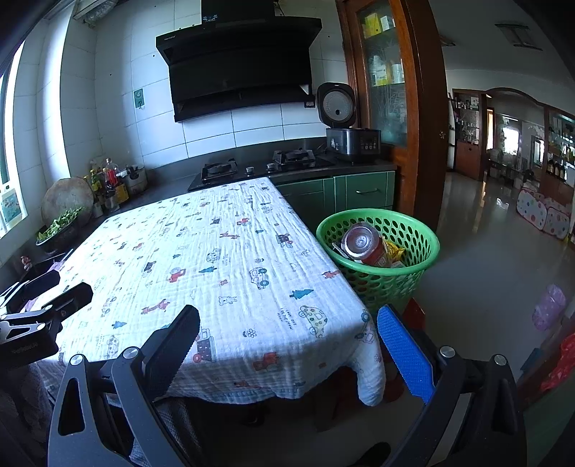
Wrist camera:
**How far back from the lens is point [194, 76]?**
Approx. 37.2 in

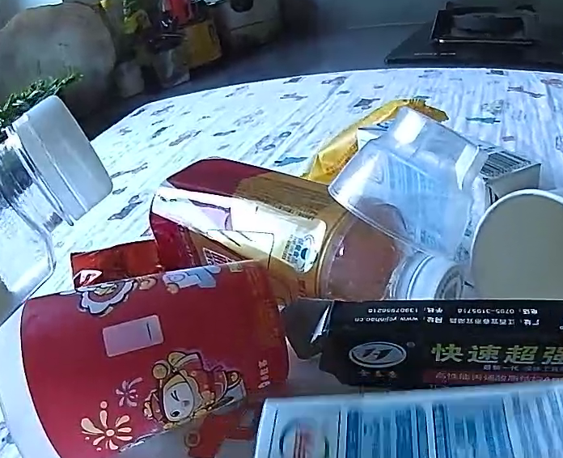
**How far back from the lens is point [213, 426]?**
Approx. 8.2 in

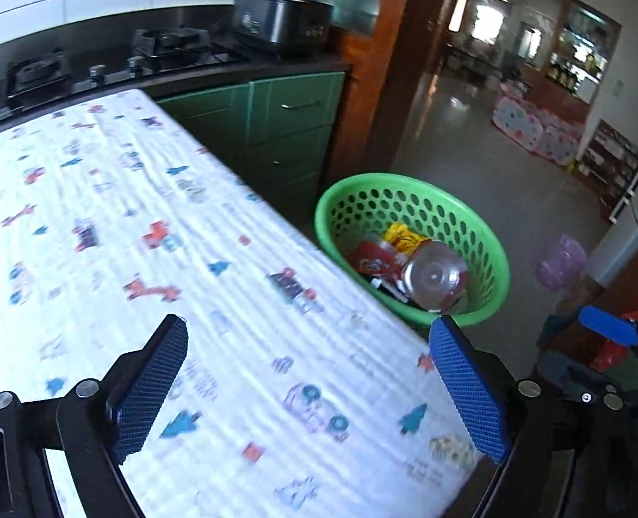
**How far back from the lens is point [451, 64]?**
Approx. 178.7 in

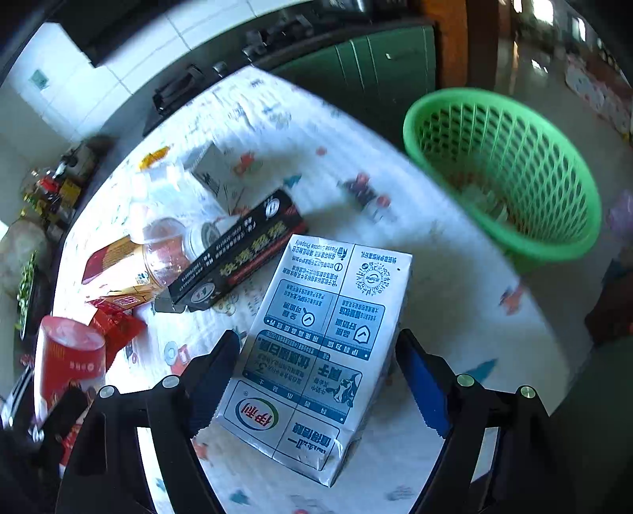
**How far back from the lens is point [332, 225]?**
Approx. 7.1 in

